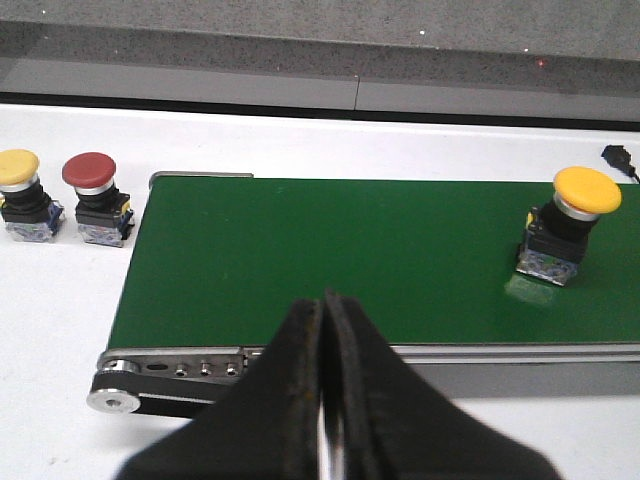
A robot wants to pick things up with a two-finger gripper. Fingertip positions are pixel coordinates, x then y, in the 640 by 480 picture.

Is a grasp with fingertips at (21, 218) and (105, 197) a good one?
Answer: No

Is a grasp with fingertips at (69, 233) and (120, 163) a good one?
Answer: Yes

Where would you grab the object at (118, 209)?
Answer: [[58, 207], [136, 185]]

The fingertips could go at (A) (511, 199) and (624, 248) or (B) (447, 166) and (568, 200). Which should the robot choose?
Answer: A

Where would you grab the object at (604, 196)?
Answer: [[520, 200], [613, 246]]

